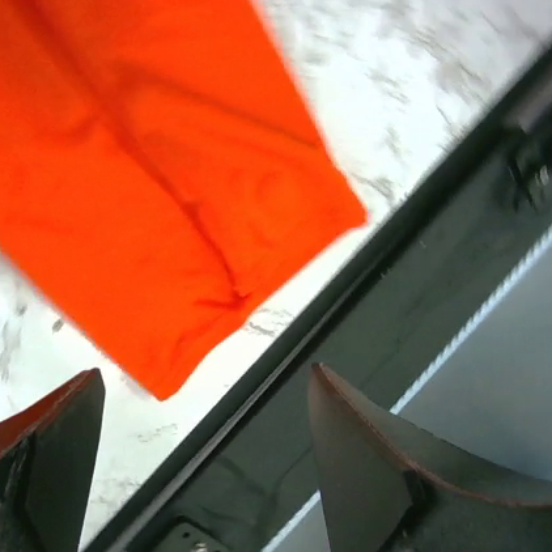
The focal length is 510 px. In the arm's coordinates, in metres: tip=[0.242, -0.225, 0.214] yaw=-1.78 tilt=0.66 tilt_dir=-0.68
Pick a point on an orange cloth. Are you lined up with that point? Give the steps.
Orange cloth: pixel (128, 141)
Going straight down, the gripper lands at: (101, 256)
Offset right in the picture ≈ 0.018 m
Offset up in the picture ≈ 0.068 m
Picture right, in the arm's axes = (cos(yaw), sin(yaw)) = (cos(-1.78), sin(-1.78)) = (-0.208, -0.978)
Picture up, in the arm's axes = (-sin(yaw), cos(yaw)) = (0.978, -0.208)
Move = offset right × picture right + offset up × picture up = 0.018 × (-0.208, -0.978) + 0.068 × (0.978, -0.208) = (0.063, -0.032) m
Goal = tip + move = (0.242, -0.225) + (0.063, -0.032) = (0.305, -0.257) m
Distance to move = √(0.063² + (-0.032)²) = 0.071 m
Lined up (within 0.02 m)? 0.071 ≥ 0.02, so no
